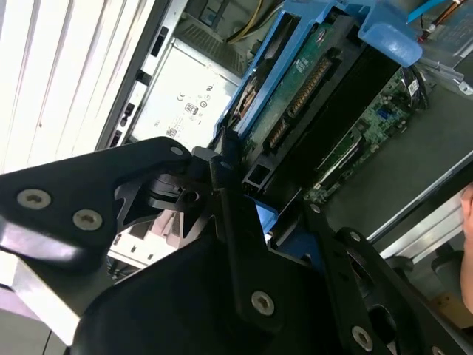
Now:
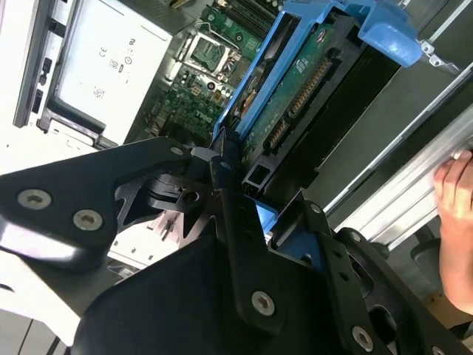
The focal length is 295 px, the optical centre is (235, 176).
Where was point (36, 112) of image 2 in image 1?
hidden
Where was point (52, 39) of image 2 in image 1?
[137, 87]
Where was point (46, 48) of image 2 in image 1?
[131, 95]
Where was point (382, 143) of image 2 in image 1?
[429, 175]
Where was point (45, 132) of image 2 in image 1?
hidden
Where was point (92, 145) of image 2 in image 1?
hidden
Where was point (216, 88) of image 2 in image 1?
hidden
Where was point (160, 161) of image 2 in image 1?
on the gripper
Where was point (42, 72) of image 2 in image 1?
[124, 115]
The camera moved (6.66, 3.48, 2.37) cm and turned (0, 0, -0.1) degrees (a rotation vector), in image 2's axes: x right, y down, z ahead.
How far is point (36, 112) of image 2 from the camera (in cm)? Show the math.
Match in image 1: hidden, so can't triangulate
Depth ≈ 28.7 cm
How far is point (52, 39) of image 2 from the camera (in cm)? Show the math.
Match in image 1: (137, 87)
Lens distortion: small
Corrected for the turn = (137, 87) rotated by (0, 0, 0.1) degrees = (137, 87)
Disparity in x = 137 - 52 = 85 px
Pixels from centre = 137 - 235 = -98 px
Depth = (focal length × move right - pixels from centre × move ahead) / disparity = (295 × 6.66 - (-98) × 2.37) / 85 = (1964.7 - (-232.26)) / 85 = 2196.96 / 85 = 25.8 cm
